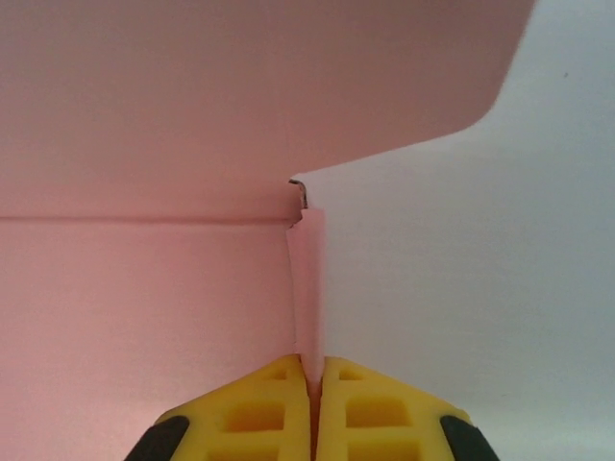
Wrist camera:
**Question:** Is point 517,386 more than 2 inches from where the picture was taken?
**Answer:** yes

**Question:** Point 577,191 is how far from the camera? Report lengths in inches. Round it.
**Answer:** 5

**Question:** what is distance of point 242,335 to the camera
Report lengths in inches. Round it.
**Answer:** 5

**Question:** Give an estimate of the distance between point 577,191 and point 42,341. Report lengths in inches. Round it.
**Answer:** 7

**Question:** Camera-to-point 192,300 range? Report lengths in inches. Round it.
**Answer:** 5

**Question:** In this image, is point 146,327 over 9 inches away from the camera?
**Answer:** no

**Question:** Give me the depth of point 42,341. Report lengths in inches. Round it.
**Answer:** 5

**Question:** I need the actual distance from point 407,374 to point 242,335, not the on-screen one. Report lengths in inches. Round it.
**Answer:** 2

